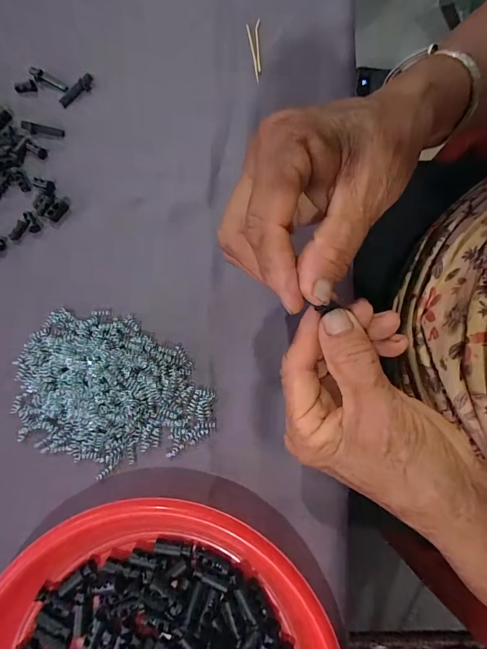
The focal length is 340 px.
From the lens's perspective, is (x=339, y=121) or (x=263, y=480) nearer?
(x=339, y=121)

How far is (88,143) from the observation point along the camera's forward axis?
0.28 m

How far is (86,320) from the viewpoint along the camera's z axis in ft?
0.83

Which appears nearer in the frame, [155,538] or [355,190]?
[355,190]

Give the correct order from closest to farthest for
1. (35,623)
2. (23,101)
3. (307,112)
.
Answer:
(307,112) → (35,623) → (23,101)

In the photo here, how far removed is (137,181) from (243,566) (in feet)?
0.97

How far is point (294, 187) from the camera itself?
143 millimetres

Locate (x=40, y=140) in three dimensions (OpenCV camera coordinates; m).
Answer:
(-0.170, -0.154, 0.281)

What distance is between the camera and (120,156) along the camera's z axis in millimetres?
282

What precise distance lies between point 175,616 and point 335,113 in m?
0.29

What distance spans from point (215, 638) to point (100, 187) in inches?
12.94

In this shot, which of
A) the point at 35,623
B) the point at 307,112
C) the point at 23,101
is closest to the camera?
the point at 307,112

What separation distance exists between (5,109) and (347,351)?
33.8 cm

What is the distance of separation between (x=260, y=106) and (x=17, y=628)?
1.397 ft

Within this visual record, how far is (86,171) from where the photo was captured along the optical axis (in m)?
0.28

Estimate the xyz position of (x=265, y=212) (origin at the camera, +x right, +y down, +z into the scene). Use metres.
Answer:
(0.009, -0.047, 0.142)

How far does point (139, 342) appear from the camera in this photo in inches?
9.80

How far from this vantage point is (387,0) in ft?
3.95

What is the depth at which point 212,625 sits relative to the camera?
0.21 metres

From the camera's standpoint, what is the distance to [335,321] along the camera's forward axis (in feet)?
0.55

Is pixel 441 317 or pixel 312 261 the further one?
pixel 441 317

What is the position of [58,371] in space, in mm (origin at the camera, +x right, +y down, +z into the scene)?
(-134, 34, 242)

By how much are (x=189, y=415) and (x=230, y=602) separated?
4.70 inches
